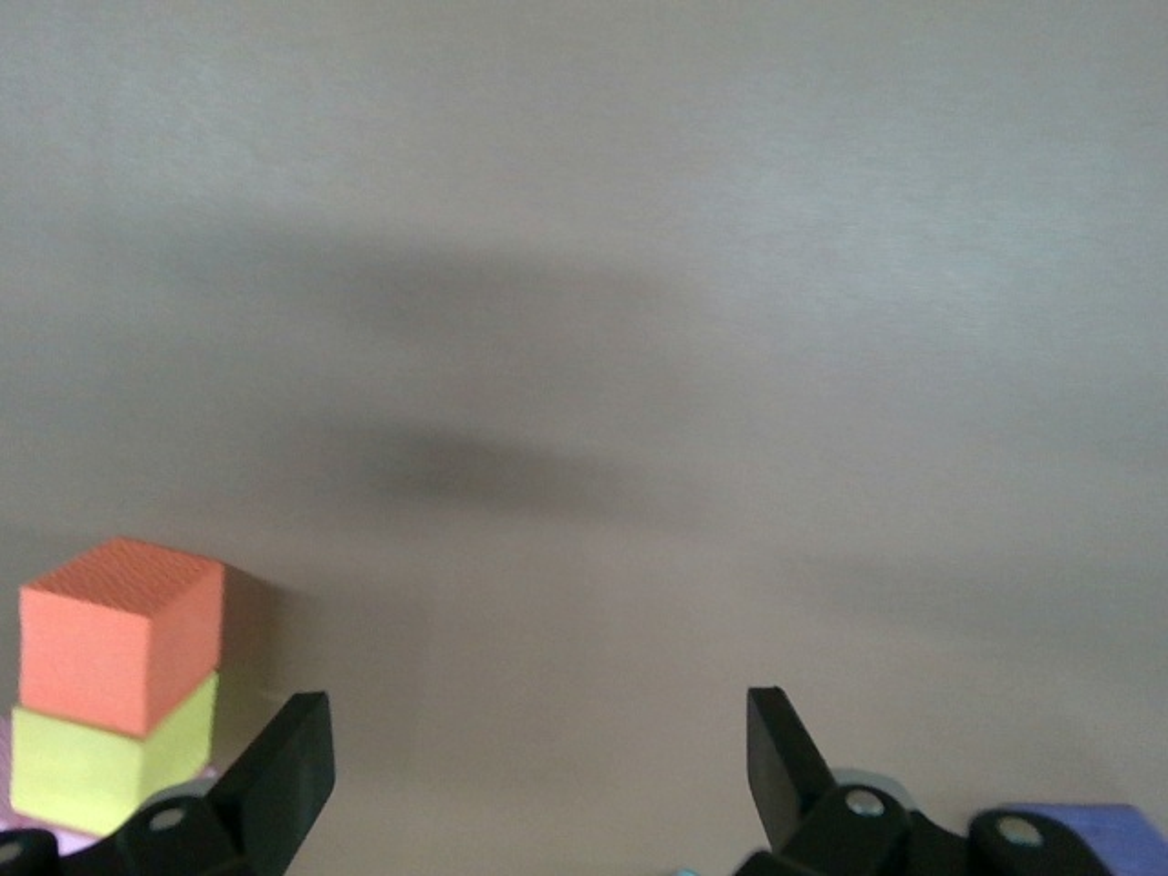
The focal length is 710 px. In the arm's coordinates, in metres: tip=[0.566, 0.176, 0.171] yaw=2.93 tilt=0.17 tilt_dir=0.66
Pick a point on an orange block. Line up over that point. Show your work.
Orange block: pixel (123, 625)
Spot straight below the gripper: (602, 477)
Error right in the picture ≈ -0.207 m
Error up in the picture ≈ -0.054 m
Picture right, in the arm's axes = (cos(yaw), sin(yaw)) = (cos(2.93), sin(2.93)) = (-0.978, 0.210)
Picture up, in the arm's axes = (-sin(yaw), cos(yaw)) = (-0.210, -0.978)
Move = error right × picture right + error up × picture up = -0.207 × (-0.978, 0.210) + (-0.054) × (-0.210, -0.978) = (0.214, 0.009) m
Goal = tip + move = (0.566, 0.176) + (0.214, 0.009) = (0.780, 0.185) m
Distance to move = √(0.214² + 0.009²) = 0.214 m
Already lined up (within 0.02 m)? 0.214 ≥ 0.02, so no
